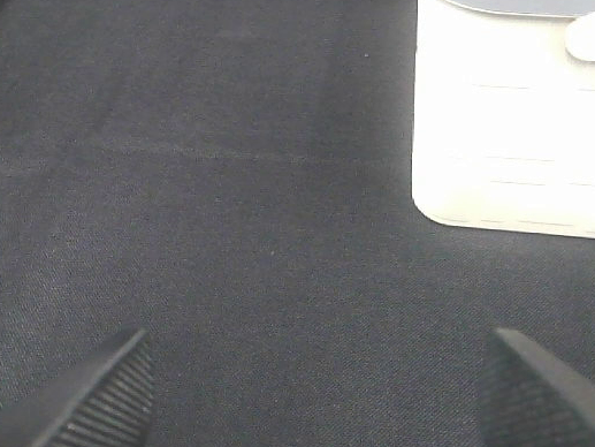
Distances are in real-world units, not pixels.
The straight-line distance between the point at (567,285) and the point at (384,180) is 15.7 cm.
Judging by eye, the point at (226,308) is 40.1 cm from the camera.
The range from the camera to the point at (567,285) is 39.9 cm.
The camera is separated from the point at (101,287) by 41.7 cm.
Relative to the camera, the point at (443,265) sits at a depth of 41.3 cm.
